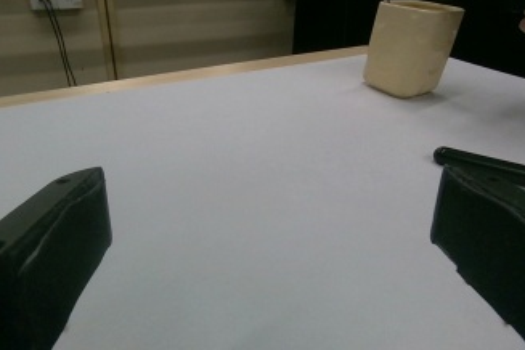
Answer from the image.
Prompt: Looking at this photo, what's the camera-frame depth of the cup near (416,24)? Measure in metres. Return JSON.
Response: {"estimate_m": 0.402}

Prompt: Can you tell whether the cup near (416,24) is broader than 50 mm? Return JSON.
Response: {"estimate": true}

